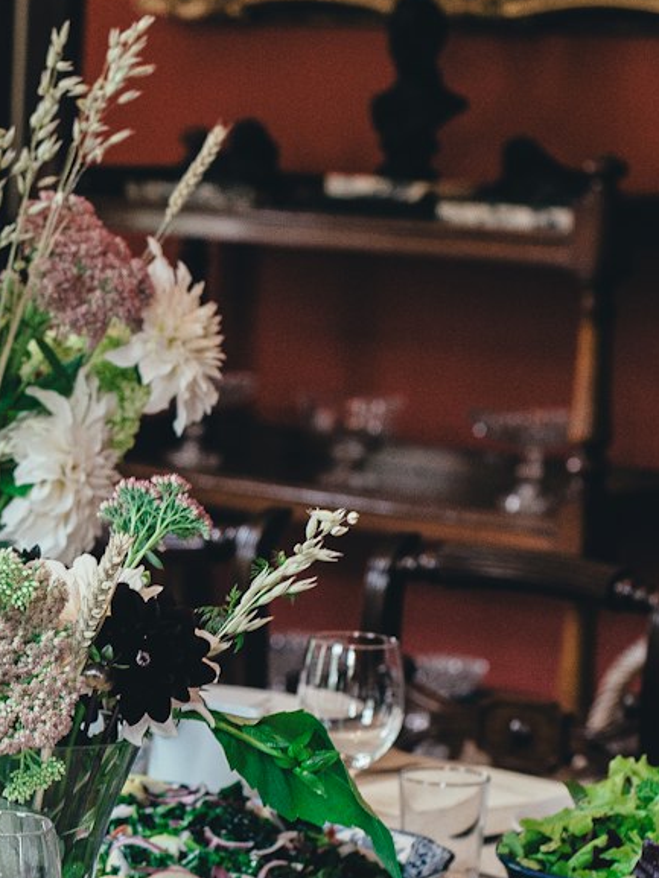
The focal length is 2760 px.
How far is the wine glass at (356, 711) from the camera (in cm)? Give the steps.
Opposite edges: (355, 632), (355, 772)
Actual size ≈ 10.8 cm
Size in pixels = 772 − 632 = 140 px
Distance = focal length × actual size / size in pixels = 2760 × 10.8 / 140 = 212.9 cm
